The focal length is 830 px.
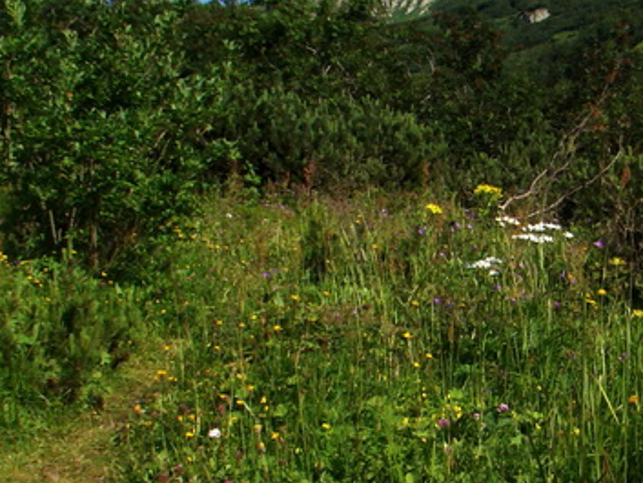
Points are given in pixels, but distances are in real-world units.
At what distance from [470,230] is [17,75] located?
12.3ft

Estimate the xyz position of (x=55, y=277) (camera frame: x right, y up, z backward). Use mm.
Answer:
(-1870, -282, -6257)

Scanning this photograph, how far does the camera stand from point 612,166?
6702mm

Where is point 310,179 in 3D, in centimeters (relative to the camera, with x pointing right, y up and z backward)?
(-9, 70, -982)

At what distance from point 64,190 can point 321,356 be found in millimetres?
2934

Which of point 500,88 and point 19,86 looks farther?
point 500,88

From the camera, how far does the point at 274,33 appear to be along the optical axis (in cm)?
1901

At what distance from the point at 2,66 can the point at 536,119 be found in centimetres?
940

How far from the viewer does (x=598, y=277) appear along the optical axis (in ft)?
17.4

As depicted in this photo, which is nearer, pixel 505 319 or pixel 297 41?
pixel 505 319

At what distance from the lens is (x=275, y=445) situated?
3940 millimetres

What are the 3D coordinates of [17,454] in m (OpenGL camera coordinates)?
(-1.60, -1.15, -4.59)

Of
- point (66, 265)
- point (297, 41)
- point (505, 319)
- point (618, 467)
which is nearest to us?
point (618, 467)

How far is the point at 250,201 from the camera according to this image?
937cm

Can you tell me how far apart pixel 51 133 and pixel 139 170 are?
2.21 ft

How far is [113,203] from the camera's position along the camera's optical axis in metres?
6.79

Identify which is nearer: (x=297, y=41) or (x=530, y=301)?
(x=530, y=301)

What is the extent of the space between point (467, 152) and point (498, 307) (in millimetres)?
8269

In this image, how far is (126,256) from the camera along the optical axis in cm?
701

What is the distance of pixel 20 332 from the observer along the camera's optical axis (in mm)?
5427

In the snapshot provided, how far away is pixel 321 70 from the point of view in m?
18.6

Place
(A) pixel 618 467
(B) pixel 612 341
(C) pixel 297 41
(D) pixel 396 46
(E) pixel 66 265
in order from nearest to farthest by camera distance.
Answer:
(A) pixel 618 467
(B) pixel 612 341
(E) pixel 66 265
(C) pixel 297 41
(D) pixel 396 46

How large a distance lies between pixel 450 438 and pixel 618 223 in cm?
313
